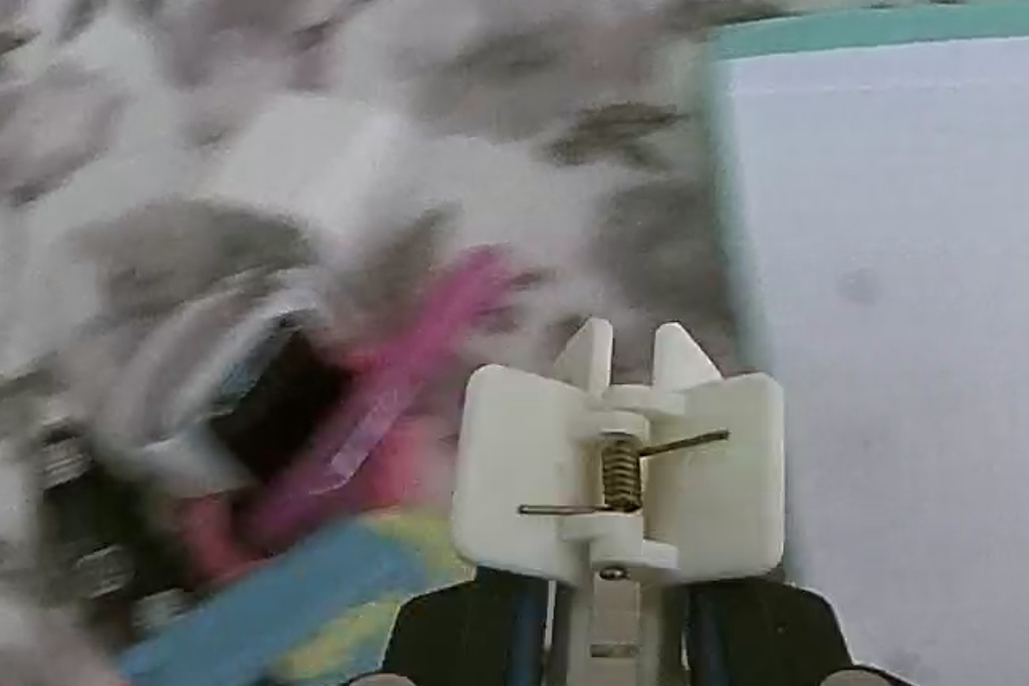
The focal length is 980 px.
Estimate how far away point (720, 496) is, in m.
0.10
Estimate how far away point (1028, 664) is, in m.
0.21
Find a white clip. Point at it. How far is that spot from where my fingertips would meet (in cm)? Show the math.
Where the fingertips would meet: at (597, 515), depth ≈ 13.1 cm
White clip: at (618, 492), depth ≈ 10.5 cm
Ahead = object depth - fingertip depth = 10.5 - 13.1 = -2.6 cm
Right of the fingertips ≈ 0.2 cm
Down from the fingertips ≈ -1.0 cm
Straight-line distance = sqrt(ahead^2 + right^2 + down^2) = sqrt((-2.6)^2 + 0.2^2 + (-1.0)^2) = 2.8 cm
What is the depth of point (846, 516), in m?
0.22
